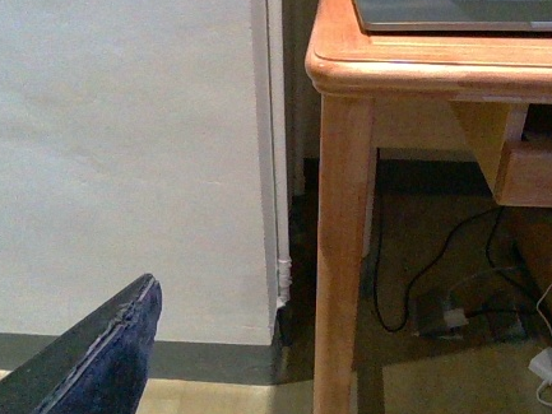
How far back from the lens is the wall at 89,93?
69.7 centimeters
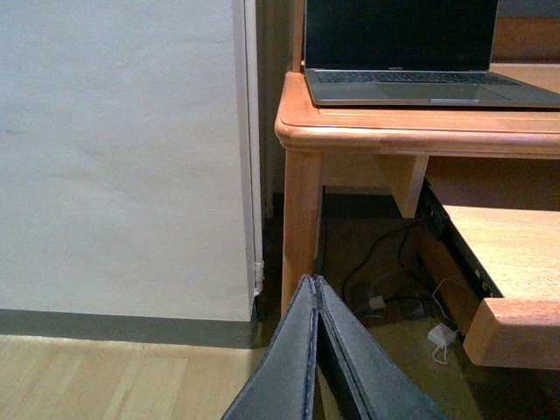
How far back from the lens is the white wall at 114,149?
68.1 centimeters
